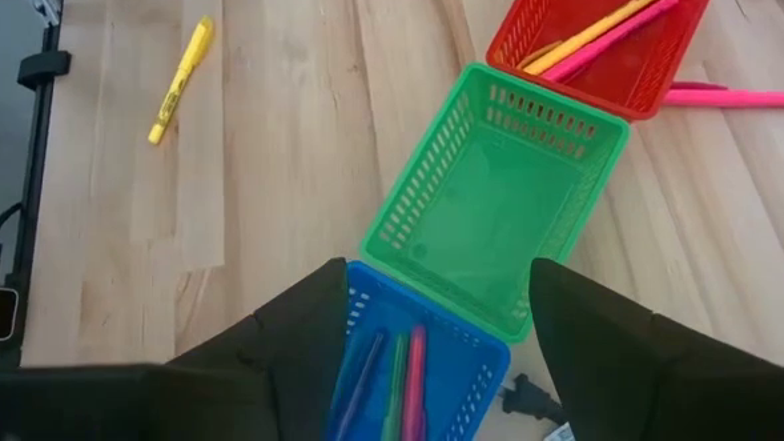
Operator: Give the lateral move that would center the gripper on the yellow marker.
Robot: 22.1 cm left
Operator: What's the approach-axis offset to the yellow marker from the fingertips?
Robot: About 33.0 cm
Operator: in gripper frame, up/down to the yellow marker?
Robot: 2.3 cm up
